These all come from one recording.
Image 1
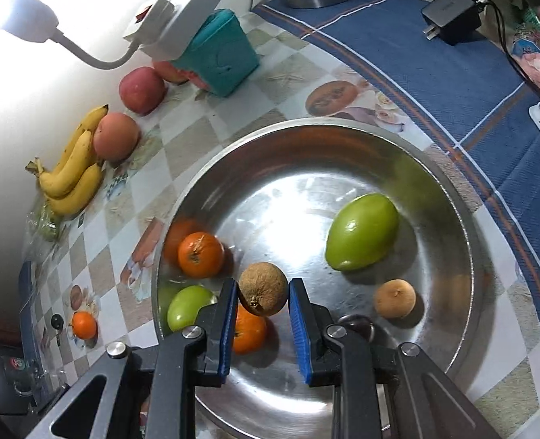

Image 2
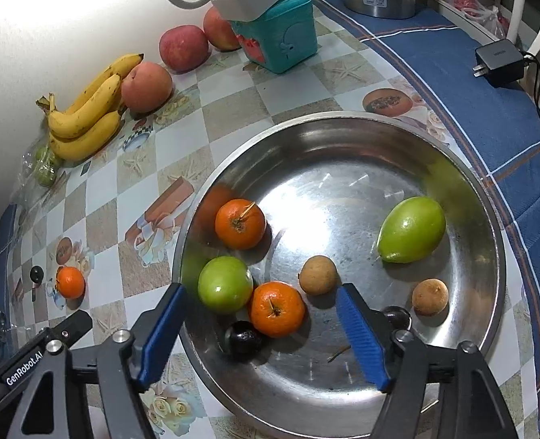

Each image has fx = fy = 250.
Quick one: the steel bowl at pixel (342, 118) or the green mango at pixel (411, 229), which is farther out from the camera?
steel bowl
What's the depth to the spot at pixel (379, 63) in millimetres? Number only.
220
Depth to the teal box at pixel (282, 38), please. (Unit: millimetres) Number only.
205
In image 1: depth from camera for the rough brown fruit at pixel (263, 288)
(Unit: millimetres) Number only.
110
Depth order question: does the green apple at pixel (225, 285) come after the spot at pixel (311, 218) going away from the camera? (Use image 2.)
No.
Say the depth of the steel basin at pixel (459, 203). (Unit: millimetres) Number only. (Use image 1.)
113
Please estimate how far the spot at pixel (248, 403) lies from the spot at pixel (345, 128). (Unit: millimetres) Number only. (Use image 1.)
211
